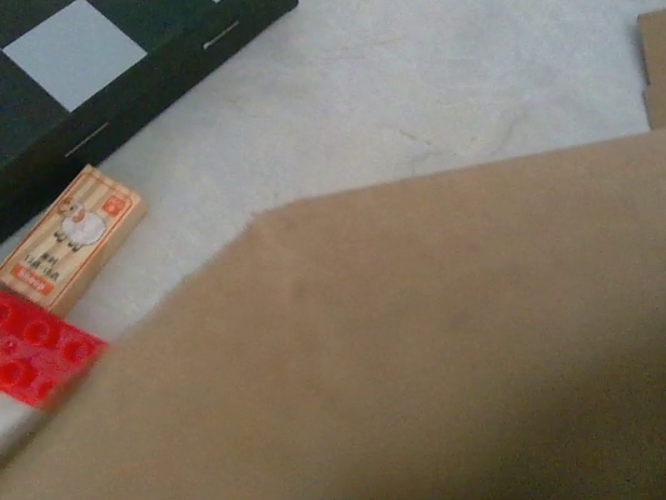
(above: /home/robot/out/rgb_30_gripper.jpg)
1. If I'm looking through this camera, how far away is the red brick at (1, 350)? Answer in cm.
17.2
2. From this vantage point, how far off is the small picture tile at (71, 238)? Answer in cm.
19.5
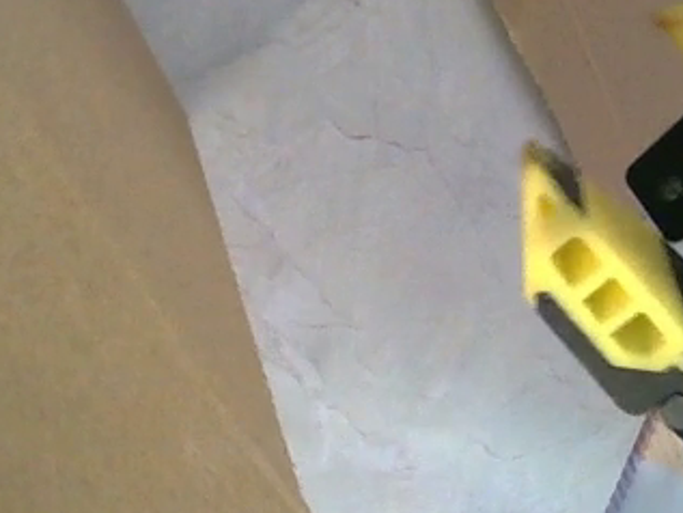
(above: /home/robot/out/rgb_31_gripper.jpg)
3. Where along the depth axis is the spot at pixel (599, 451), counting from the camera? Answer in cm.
64.0
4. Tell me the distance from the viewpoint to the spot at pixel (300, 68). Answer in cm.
31.6
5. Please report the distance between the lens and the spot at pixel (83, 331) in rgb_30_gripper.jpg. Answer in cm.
18.0
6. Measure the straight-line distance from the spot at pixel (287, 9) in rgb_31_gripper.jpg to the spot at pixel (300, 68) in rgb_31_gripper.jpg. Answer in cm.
2.2
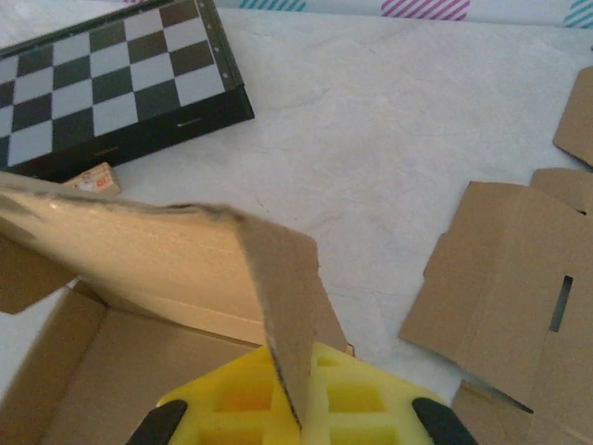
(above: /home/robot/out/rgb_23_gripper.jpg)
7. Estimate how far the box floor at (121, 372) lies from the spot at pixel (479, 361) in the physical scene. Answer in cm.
24.0
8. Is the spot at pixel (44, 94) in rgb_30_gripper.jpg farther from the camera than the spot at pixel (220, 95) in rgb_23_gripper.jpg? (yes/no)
no
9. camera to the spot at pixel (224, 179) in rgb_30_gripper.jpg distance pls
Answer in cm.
22.9
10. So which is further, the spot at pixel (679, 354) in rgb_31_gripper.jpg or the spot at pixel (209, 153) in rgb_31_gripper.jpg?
spot at pixel (209, 153) in rgb_31_gripper.jpg
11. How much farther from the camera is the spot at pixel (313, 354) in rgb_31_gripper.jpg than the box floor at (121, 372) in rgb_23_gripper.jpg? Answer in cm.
10.9
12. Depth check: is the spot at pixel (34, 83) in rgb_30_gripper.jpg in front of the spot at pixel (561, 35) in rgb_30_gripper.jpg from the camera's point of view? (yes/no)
yes
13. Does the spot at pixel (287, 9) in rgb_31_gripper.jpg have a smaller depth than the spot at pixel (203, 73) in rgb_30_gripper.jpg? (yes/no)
no
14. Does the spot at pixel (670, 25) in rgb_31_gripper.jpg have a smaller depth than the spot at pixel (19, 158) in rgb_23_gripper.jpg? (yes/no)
yes
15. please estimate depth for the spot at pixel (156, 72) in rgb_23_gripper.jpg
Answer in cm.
34.2
